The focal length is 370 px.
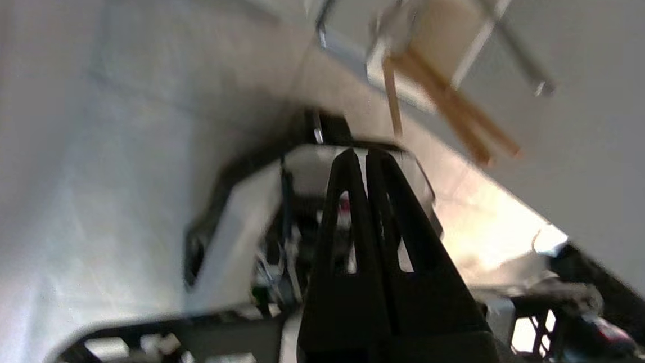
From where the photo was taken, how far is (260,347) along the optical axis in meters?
0.433

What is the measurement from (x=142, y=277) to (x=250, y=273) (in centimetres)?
42.1

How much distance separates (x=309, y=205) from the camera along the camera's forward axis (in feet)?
2.351

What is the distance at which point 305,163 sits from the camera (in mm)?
668

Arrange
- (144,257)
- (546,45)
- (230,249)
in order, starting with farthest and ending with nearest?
1. (144,257)
2. (230,249)
3. (546,45)

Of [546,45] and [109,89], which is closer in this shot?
[546,45]

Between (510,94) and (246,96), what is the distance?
2.239ft

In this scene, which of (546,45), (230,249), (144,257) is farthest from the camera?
(144,257)

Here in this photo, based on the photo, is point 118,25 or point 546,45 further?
point 118,25

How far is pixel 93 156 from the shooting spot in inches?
32.27

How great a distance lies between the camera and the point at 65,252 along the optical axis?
90.9 cm

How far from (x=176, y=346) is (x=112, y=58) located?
1.992 feet

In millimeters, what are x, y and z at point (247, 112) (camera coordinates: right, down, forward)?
(-176, -162, 857)

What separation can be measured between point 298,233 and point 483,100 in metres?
0.601

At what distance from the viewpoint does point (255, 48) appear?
79.7cm

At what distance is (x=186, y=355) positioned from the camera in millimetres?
410

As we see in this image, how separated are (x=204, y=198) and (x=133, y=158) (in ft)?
0.615

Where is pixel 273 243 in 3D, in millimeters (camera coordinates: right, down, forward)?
(-105, 134, 785)

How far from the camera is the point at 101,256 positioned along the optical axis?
36.98 inches

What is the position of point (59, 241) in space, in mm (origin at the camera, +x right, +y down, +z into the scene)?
(-633, 144, 892)

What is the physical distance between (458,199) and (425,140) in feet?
0.859

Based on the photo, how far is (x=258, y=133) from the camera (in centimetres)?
88.9
